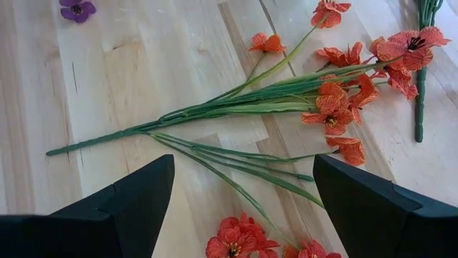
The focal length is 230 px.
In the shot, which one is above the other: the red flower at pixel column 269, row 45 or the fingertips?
The red flower at pixel column 269, row 45.

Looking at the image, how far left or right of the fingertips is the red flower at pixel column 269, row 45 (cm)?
Right: 3.0 centimetres.

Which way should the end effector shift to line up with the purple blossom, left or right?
Left.

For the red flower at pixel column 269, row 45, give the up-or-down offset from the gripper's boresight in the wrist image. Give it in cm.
Up: 5.0 centimetres.

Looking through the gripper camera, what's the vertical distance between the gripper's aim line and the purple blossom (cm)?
Up: 8.6 centimetres.

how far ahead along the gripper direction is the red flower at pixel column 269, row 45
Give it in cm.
14.4 centimetres.

